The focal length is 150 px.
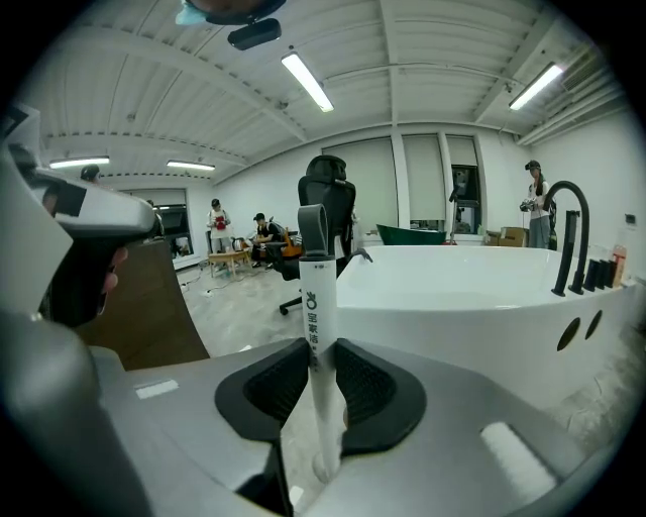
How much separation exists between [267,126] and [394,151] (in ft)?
8.24

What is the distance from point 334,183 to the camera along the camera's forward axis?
832 mm

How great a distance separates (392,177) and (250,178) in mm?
3613

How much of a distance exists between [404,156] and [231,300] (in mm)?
3713

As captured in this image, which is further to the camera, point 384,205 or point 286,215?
point 286,215

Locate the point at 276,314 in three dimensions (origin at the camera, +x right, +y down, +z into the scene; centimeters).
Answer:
(-40.6, 45.2, 123.3)

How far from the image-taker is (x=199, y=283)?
221.7cm

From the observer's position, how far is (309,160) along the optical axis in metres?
3.08

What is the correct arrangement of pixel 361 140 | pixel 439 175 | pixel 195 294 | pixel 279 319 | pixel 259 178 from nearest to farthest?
pixel 279 319
pixel 195 294
pixel 439 175
pixel 361 140
pixel 259 178

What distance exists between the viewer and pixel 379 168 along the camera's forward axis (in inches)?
107.19

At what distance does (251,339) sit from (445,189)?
3746mm

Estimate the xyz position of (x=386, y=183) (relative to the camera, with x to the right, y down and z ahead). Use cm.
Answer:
(126.4, -159.0, 276.3)

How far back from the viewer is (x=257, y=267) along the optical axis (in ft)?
9.85

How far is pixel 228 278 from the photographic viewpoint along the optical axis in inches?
93.21

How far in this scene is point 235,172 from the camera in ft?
11.93

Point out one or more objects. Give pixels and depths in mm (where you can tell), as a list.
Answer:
- office chair [339, 195]: 905 mm
- white bathtub [474, 293]
- black tap [571, 232]

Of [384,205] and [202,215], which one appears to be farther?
[202,215]

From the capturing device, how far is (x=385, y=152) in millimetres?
2590
